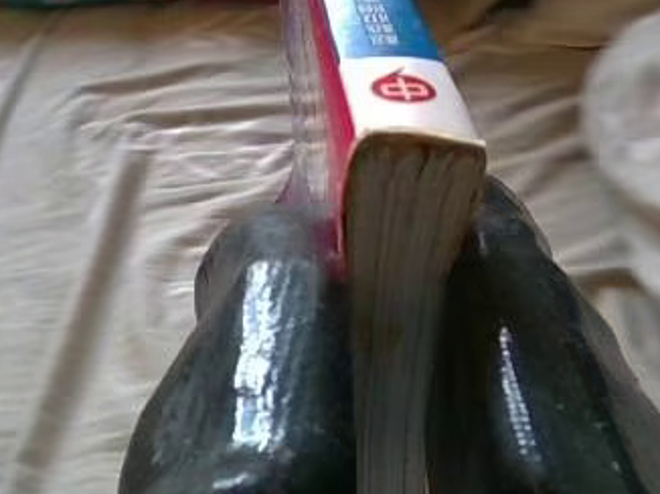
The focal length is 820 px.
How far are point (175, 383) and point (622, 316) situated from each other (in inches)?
18.47

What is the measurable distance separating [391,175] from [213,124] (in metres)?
0.69

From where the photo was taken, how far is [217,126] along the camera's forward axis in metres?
0.74

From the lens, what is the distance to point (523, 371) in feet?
0.20

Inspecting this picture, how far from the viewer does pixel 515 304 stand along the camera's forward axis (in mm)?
68

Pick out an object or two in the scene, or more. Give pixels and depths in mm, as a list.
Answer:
- book [371,134]: 66 mm

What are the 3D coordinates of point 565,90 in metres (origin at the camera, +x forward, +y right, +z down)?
(0.662, 0.194, -0.130)

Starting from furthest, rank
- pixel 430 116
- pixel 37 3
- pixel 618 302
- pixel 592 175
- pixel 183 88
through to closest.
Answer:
1. pixel 37 3
2. pixel 183 88
3. pixel 592 175
4. pixel 618 302
5. pixel 430 116

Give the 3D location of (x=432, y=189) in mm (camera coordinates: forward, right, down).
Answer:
(69, 9, -5)

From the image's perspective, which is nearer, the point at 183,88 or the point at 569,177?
the point at 569,177

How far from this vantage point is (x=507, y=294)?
69mm

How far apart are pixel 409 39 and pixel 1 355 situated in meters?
0.56

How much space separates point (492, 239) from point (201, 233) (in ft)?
1.87

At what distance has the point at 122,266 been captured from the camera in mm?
623

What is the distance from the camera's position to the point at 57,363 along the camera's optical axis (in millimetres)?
559

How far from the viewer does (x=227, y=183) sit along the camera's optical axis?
0.68 m

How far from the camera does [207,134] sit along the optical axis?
0.73 m

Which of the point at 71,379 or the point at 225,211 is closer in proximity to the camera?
the point at 71,379
